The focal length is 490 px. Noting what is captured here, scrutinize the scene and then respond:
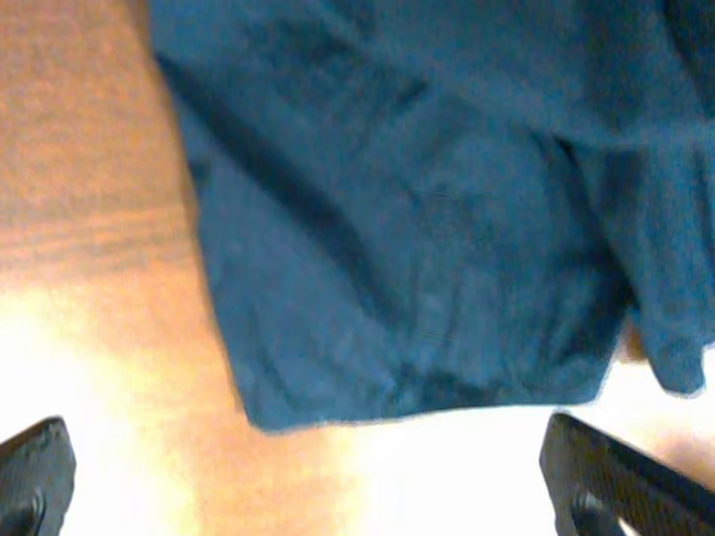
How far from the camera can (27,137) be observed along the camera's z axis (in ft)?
0.723

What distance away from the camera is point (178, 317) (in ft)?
0.889

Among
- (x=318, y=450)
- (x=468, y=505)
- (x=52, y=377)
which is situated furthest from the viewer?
(x=468, y=505)

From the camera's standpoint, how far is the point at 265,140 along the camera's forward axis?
0.819ft

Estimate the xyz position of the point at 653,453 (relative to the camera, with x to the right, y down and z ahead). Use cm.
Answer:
(24.0, 15.2, 41.6)

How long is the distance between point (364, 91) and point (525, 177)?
111 millimetres

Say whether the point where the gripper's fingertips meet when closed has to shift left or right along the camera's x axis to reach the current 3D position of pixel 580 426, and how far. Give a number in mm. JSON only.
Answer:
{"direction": "right", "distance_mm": 49}

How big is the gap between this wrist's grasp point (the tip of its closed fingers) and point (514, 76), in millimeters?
182

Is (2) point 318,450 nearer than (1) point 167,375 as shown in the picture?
No

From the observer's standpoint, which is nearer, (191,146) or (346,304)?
(191,146)

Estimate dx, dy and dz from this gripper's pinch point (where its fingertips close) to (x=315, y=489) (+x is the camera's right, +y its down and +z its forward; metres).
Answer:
(-0.020, 0.123, 0.246)

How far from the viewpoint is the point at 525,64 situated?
0.211m

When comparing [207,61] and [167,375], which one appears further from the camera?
[167,375]

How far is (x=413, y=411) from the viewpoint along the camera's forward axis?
31.6 cm

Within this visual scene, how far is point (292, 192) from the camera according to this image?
262 mm

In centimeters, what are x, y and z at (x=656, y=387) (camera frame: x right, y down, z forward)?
(22.6, 9.2, 38.9)

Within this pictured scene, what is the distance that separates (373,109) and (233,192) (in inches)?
3.43

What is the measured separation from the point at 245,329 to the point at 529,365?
0.185 metres

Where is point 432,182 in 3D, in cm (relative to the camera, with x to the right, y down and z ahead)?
(4.2, -4.9, 28.4)

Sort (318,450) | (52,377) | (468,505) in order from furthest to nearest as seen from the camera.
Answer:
(468,505)
(318,450)
(52,377)

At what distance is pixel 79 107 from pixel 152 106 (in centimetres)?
3.5

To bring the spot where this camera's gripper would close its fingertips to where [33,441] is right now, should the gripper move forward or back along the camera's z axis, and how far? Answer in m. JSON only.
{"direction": "back", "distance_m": 0.019}

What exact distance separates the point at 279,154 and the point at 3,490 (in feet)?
0.684

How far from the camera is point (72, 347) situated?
26.0cm

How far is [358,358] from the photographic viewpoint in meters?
0.302

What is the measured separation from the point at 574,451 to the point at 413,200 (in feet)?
0.687

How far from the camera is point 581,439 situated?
85 millimetres
